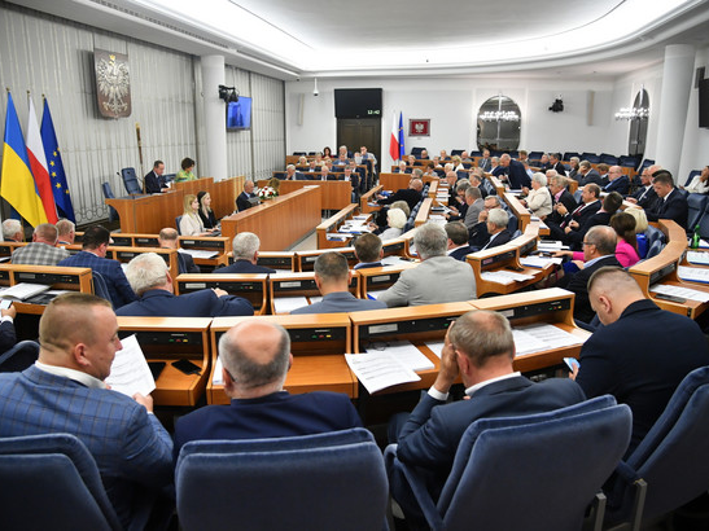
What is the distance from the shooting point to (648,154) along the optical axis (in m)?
14.4

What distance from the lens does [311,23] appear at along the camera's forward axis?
12.4 m

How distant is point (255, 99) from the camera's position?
656 inches

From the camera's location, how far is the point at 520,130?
19040 mm

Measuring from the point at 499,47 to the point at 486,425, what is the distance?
1670 cm

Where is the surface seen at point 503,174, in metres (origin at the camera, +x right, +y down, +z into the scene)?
(3.44, -2.12, 12.43)

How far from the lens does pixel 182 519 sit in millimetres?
1368

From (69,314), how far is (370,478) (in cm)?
116

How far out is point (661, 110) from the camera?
10874 millimetres

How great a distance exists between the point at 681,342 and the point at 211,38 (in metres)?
10.4

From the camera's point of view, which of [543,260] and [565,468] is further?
[543,260]

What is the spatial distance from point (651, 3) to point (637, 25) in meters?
0.65

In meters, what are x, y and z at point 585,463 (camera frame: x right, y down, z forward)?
(0.69, 0.59, 1.61)

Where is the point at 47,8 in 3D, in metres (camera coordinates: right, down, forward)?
(-4.39, -3.68, 7.49)

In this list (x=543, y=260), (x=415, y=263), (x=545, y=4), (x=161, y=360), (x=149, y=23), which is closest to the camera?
(x=161, y=360)

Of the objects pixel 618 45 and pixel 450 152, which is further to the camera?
pixel 450 152

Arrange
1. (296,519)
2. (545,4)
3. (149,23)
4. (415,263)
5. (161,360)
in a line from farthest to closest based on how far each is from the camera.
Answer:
(545,4), (149,23), (415,263), (161,360), (296,519)

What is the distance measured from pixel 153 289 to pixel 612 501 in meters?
2.48

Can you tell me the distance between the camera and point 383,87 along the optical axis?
19131mm

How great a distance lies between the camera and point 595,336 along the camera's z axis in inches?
89.6

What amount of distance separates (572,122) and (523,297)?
17.8 m

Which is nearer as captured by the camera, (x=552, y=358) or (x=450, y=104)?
(x=552, y=358)

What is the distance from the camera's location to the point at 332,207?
494 inches
